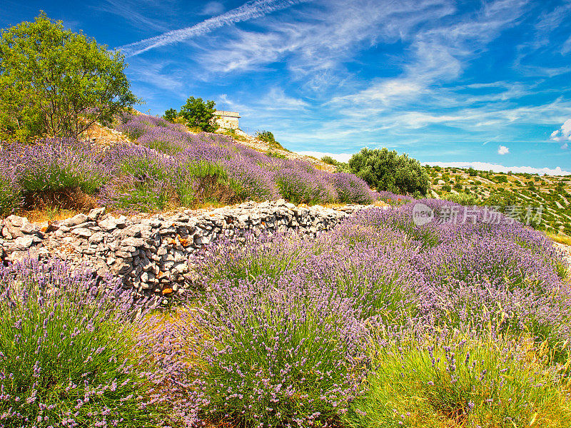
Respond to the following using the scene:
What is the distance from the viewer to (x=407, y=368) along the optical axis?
1.75 meters

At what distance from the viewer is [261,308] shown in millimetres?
2160

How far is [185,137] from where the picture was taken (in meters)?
9.97

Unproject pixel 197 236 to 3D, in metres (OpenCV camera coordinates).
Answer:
(-1.18, 0.30, 3.60)

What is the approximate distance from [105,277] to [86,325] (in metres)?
0.89

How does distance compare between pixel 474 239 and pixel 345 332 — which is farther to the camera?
pixel 474 239

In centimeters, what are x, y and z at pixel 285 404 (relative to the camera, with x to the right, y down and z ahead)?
(0, 131, 186)

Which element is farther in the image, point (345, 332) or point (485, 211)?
point (485, 211)

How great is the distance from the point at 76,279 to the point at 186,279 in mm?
1382

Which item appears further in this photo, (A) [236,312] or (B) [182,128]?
(B) [182,128]

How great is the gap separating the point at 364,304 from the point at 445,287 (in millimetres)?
1056

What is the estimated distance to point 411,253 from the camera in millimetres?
3934

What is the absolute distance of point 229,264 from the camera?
10.5ft

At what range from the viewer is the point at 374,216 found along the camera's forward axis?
17.9 ft

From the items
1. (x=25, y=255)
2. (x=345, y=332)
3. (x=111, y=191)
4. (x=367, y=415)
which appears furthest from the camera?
(x=111, y=191)

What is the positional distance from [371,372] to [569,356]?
1.81 m

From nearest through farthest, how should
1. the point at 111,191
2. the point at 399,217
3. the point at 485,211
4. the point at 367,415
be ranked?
the point at 367,415
the point at 111,191
the point at 399,217
the point at 485,211

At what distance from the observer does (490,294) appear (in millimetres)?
2521

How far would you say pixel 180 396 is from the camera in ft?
6.48

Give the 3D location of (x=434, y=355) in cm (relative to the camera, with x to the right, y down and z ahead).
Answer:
(97, 93, 177)

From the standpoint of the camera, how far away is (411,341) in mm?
2098

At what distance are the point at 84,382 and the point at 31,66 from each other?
6191 millimetres

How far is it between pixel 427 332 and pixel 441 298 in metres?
0.73
